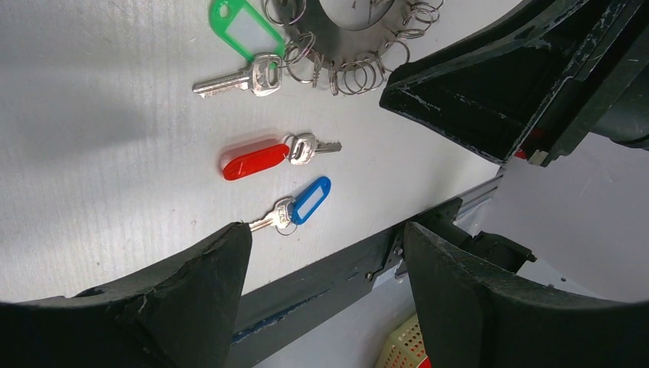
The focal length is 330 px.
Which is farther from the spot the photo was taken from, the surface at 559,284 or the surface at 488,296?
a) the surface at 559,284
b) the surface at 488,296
a
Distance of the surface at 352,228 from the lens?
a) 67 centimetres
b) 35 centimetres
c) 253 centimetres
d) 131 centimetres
b
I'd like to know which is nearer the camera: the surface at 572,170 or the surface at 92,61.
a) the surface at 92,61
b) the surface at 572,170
a
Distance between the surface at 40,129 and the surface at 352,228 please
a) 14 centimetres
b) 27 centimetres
b
